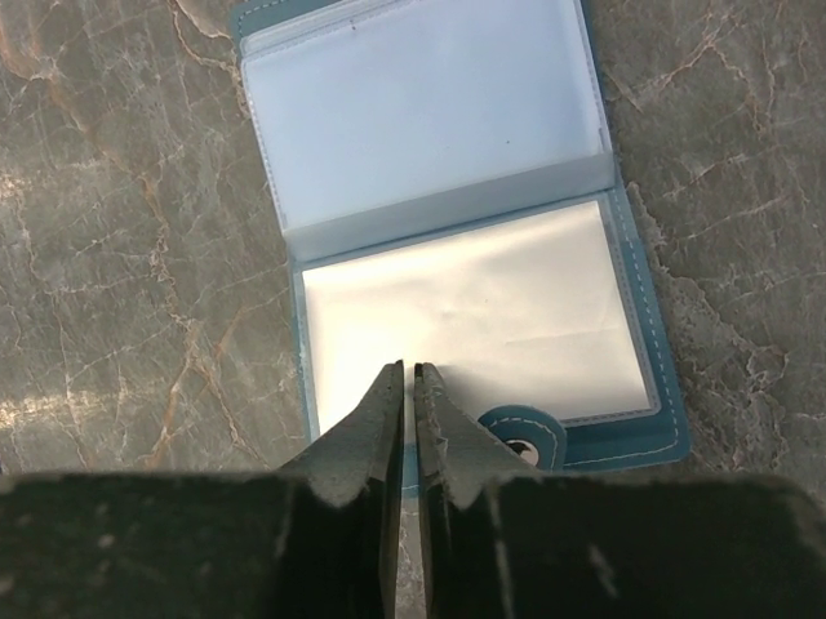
how far ahead of the gripper tips is the card holder at x=456, y=218 along its axis
[mm] Number only.
39
distance left right from fingers to the card holder at x=456, y=218 (mm)? Number only. Positive means right.
+14
